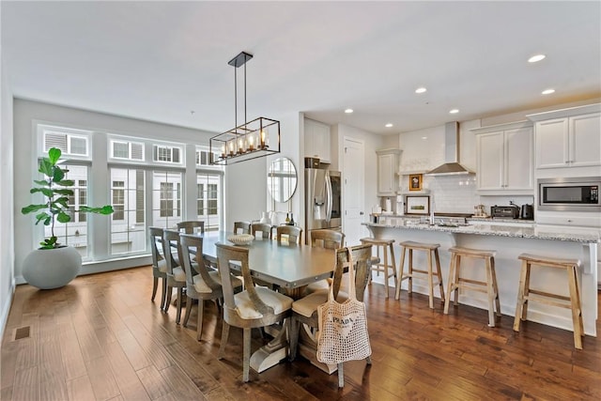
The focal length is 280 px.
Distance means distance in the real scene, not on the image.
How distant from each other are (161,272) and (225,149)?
5.57 ft

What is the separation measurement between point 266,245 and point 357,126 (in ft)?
12.3

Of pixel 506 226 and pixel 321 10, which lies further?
pixel 506 226

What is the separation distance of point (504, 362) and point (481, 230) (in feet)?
4.43

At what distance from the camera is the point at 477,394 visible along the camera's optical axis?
5.91ft

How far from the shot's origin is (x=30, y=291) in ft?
12.8

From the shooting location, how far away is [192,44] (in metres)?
2.68

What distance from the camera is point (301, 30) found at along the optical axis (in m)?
2.48

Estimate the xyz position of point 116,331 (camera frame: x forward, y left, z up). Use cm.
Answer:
(269, 178, -128)

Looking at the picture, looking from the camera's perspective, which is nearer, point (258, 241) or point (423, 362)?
point (423, 362)

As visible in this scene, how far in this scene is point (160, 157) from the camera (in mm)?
5633

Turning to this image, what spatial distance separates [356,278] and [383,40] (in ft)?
7.30

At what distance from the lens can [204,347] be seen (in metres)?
2.40

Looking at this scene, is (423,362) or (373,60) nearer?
(423,362)

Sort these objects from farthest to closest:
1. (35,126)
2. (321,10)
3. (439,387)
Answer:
(35,126) > (321,10) > (439,387)

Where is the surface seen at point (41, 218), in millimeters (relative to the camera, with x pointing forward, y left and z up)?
(4008, 3754, -259)

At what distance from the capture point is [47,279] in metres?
3.88

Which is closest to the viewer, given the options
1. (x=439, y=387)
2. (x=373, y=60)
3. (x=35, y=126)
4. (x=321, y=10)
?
(x=439, y=387)

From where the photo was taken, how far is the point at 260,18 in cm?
231

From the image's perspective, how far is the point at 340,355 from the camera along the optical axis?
72.0 inches

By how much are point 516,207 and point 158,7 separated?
19.0ft

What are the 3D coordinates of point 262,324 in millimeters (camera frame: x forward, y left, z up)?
(2002, 276, -898)

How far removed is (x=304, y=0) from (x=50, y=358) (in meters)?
3.49
